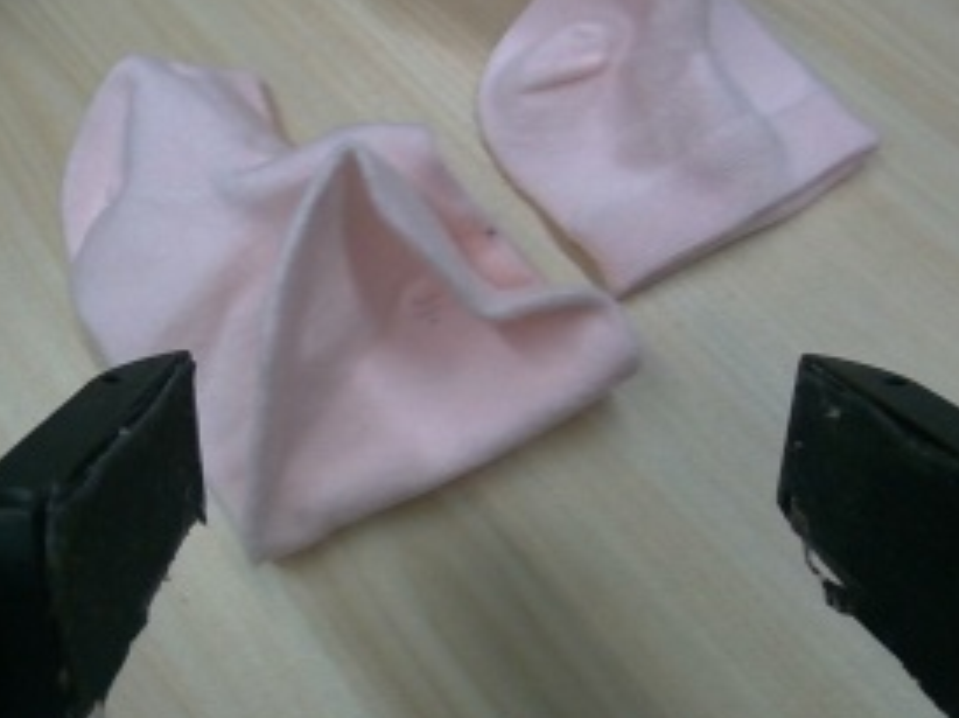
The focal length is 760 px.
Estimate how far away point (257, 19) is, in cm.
19.4
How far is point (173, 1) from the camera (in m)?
0.198
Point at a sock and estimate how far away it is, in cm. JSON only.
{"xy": [666, 127], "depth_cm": 15.9}
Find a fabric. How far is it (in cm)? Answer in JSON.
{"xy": [309, 264], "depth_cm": 13.2}
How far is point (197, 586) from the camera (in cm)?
15.0
